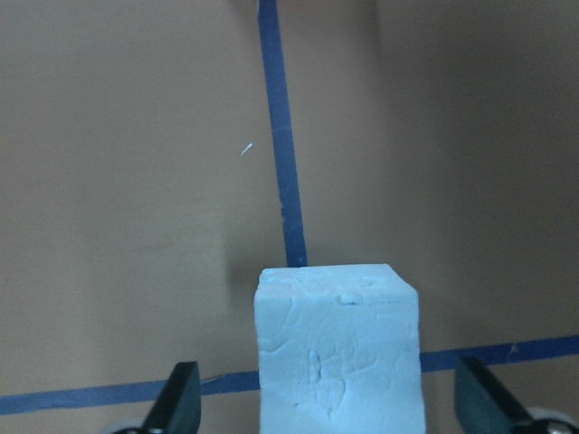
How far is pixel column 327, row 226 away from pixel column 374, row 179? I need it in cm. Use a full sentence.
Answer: In the real scene, pixel column 327, row 226 and pixel column 374, row 179 are separated by 3.2 centimetres, point to point.
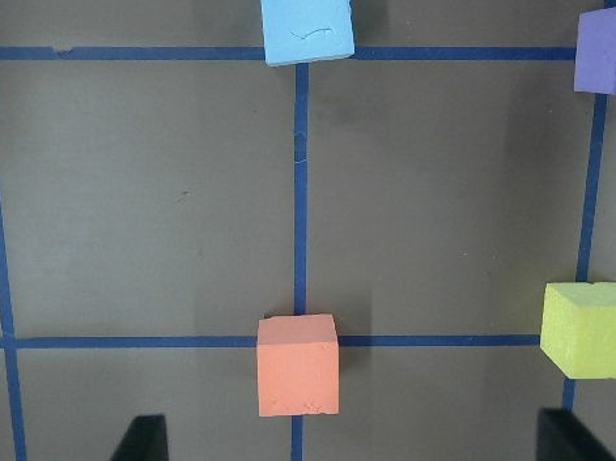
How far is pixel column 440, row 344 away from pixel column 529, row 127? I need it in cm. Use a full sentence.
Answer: In the real scene, pixel column 440, row 344 and pixel column 529, row 127 are separated by 19.5 centimetres, point to point.
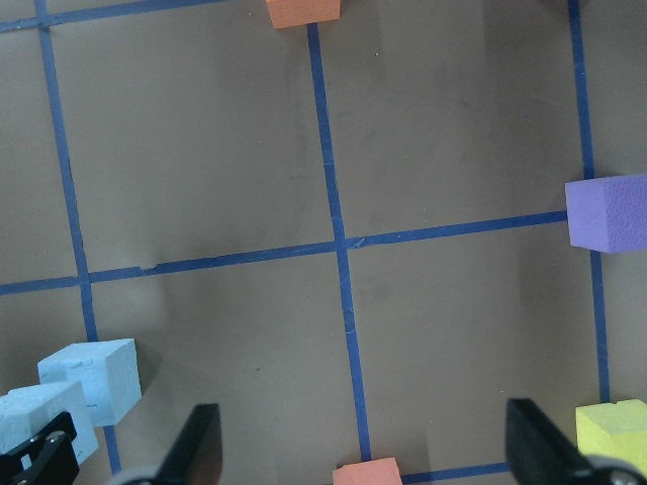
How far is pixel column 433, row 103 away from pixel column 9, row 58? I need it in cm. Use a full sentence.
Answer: In the real scene, pixel column 433, row 103 and pixel column 9, row 58 are separated by 39.0 centimetres, point to point.
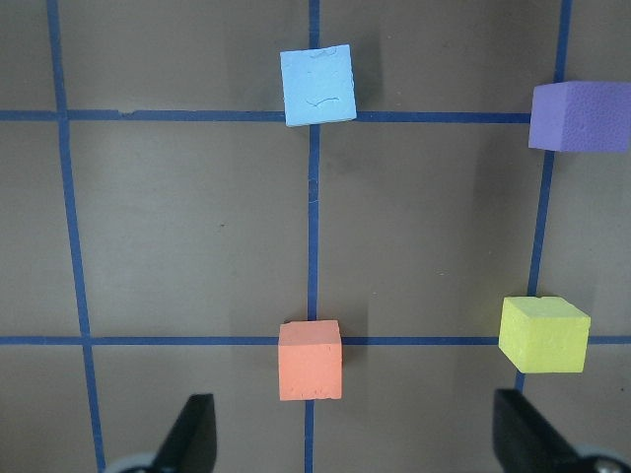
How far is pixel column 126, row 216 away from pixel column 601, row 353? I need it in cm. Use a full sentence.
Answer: In the real scene, pixel column 126, row 216 and pixel column 601, row 353 are separated by 53.9 centimetres, point to point.
